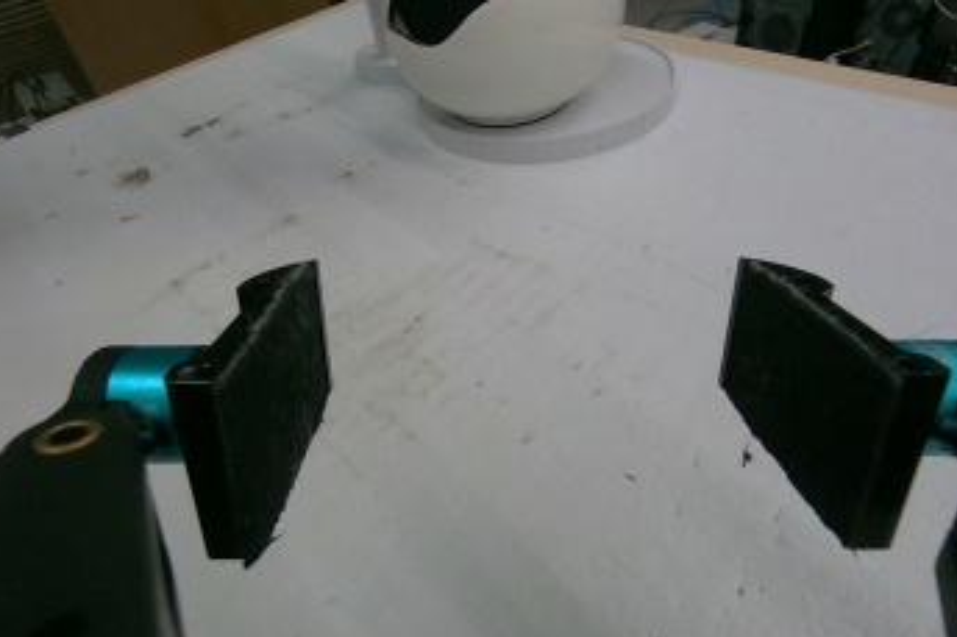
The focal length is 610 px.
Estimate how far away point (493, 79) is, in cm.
31.2
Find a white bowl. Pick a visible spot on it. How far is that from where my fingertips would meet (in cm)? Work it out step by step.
Where the fingertips would meet: pixel (525, 368), depth ≈ 11.2 cm
White bowl: pixel (524, 54), depth ≈ 30.1 cm
Forward = object depth − fingertip depth = 30.1 − 11.2 = 18.9 cm
Right of the fingertips ≈ 1.4 cm
Down from the fingertips ≈ -14.6 cm
Straight-line distance = √(forward² + right² + down²) = √(18.9² + 1.4² + (-14.6)²) = 23.9 cm
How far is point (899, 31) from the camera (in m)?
1.358
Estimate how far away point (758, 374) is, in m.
0.100
